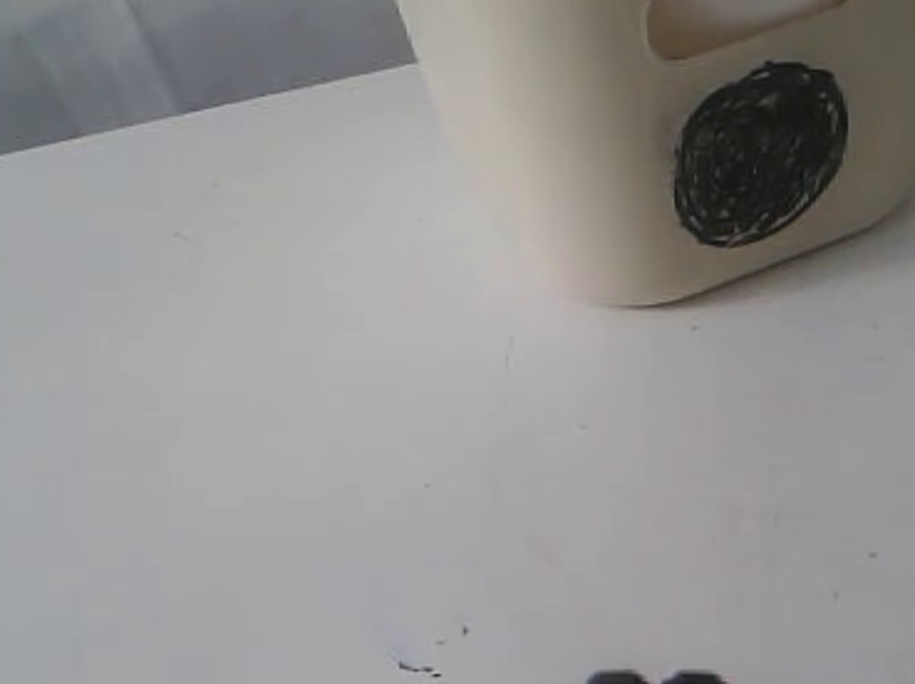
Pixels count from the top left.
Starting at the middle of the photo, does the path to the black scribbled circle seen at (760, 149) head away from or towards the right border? Towards.
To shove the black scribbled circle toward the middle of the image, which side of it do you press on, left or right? Right.
